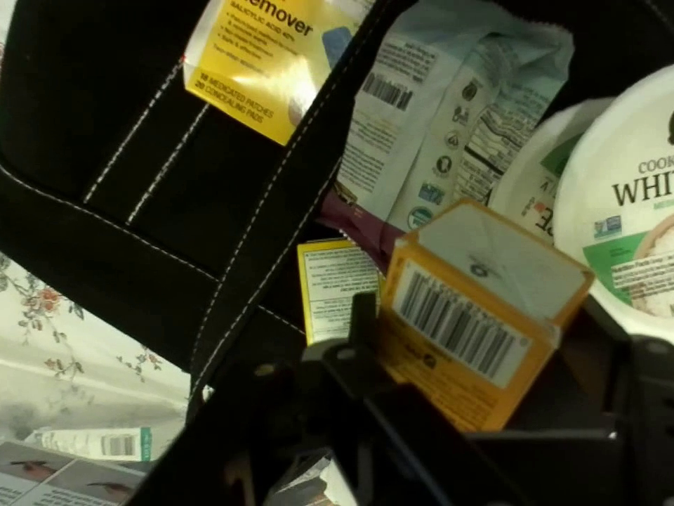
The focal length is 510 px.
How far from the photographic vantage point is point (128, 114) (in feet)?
0.969

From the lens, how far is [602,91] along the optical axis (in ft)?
0.851

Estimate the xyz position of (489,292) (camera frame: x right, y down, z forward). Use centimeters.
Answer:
(4.3, 1.1, 14.1)

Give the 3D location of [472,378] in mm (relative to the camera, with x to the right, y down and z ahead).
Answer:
(40, 37, 150)

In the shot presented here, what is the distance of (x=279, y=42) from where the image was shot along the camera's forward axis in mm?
275

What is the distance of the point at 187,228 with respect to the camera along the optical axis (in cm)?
31.5

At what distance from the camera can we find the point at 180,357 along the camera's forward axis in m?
0.328

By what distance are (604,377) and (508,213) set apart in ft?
0.458

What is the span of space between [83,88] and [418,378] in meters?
0.239

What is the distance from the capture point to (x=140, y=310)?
32.1 centimetres

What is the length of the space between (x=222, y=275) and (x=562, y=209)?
191mm

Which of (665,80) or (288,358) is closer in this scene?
(665,80)

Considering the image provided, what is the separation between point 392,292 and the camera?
156 mm

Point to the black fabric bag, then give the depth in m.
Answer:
(220, 190), 0.309 m

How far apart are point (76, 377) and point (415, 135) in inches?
15.27

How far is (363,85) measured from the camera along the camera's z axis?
0.784 ft

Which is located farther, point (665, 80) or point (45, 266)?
point (45, 266)

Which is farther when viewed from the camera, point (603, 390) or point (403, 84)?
point (403, 84)
